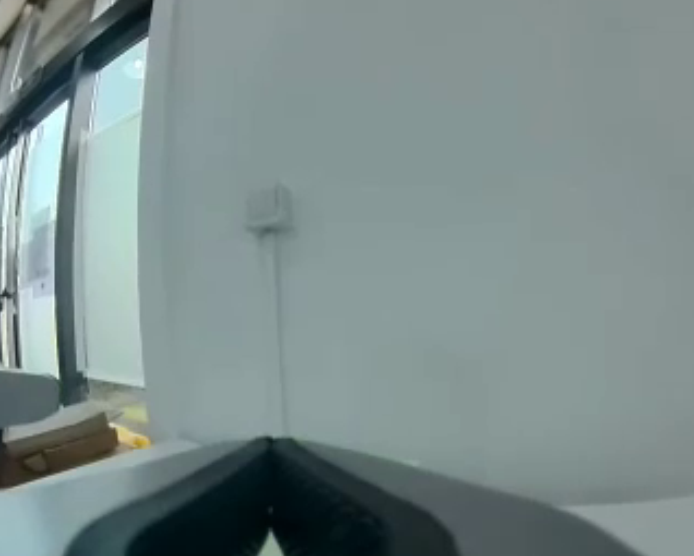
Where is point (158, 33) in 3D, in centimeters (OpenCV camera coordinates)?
(-53.2, -74.5, 74.0)

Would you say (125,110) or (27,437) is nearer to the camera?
(27,437)

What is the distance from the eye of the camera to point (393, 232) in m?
0.567

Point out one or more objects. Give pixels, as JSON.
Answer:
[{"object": "tall windows", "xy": [44, 219]}]

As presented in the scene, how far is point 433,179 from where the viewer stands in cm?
55.3

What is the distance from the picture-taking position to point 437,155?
1.812 ft

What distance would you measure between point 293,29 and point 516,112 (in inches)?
19.89

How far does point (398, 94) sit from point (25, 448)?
3.502ft

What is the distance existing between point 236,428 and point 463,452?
0.438 metres

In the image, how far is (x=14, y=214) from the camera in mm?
1450

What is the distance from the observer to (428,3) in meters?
0.561

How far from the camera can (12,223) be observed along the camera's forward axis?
1.454 m

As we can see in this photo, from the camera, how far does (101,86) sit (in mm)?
1364

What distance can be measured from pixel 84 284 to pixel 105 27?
1.431 metres

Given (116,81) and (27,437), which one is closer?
(27,437)

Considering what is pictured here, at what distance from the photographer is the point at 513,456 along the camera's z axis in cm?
48.9

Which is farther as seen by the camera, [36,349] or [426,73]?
[36,349]

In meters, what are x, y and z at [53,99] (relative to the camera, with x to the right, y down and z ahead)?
(-1.853, -1.199, 1.447)
